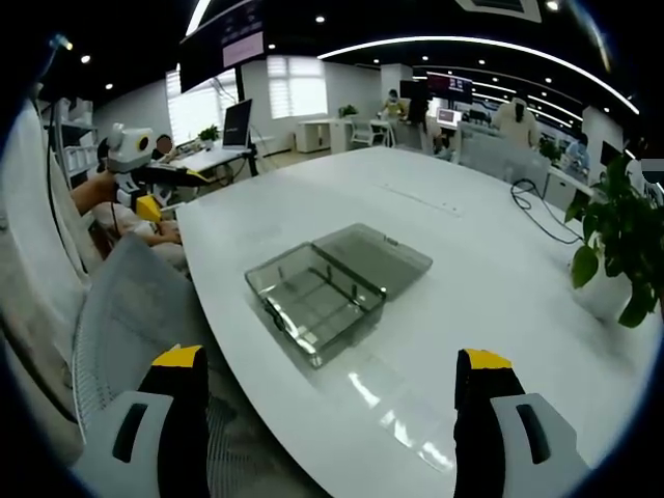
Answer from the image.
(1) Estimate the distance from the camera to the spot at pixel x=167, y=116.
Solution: 273.8 centimeters
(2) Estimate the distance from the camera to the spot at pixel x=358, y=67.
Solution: 436.0 centimeters
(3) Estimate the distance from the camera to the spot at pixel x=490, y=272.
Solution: 32.4 centimeters
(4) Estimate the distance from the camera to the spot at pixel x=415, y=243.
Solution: 40.5 centimeters
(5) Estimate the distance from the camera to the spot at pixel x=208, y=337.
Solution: 28.4 centimeters
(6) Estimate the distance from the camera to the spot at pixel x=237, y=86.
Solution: 75.9 centimeters
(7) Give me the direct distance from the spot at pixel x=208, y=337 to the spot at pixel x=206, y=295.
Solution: 7.4 centimeters
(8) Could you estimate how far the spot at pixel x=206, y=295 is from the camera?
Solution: 32.2 centimeters
